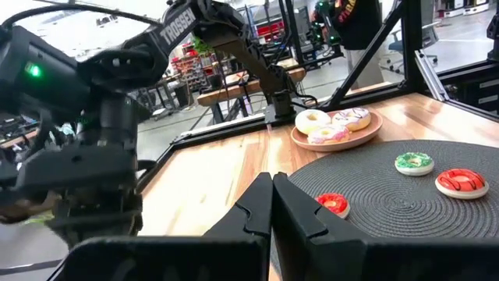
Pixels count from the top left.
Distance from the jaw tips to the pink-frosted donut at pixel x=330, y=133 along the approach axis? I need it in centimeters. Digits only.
40.0
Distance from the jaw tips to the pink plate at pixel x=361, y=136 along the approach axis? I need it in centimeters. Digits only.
38.5
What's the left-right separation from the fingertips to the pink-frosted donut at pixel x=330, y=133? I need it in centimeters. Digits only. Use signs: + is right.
15.1
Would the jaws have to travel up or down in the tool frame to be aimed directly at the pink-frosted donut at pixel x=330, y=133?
down
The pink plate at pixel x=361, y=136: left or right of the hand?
right
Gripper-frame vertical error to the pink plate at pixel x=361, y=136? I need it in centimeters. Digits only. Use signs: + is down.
10.3
